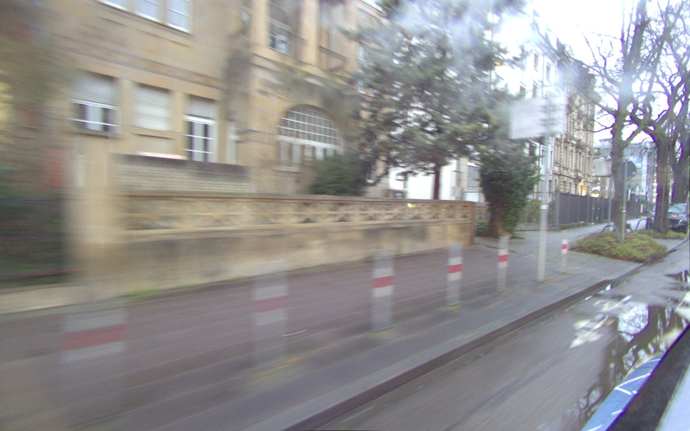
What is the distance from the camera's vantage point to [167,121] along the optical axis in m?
10.8

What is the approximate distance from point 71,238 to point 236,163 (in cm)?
573

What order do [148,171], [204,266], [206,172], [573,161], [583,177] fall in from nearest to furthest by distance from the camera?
1. [204,266]
2. [148,171]
3. [206,172]
4. [573,161]
5. [583,177]

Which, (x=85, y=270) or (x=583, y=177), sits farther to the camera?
(x=583, y=177)

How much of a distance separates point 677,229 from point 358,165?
18455mm

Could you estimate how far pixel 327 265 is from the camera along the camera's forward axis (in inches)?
279

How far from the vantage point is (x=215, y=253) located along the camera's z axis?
218 inches

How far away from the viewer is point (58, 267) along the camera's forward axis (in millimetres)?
4260

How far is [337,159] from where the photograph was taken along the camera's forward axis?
11682 millimetres

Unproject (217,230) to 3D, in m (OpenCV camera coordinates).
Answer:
(-1.91, 0.28, 5.56)

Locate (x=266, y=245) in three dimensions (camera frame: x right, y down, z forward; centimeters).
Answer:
(-128, 56, 616)

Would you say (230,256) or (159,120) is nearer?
(230,256)

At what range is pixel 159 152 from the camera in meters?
10.5

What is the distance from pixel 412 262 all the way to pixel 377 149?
4.00 metres

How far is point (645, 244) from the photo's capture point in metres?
11.1

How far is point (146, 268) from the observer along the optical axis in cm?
486

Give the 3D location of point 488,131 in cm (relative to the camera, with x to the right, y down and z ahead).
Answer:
(407, -210, 980)

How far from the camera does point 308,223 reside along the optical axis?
686cm

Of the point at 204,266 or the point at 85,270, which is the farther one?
the point at 204,266

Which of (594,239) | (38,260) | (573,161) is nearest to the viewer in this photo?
(38,260)

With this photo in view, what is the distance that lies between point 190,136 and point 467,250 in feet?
31.3

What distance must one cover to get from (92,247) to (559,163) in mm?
44213

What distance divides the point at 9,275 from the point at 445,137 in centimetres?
913
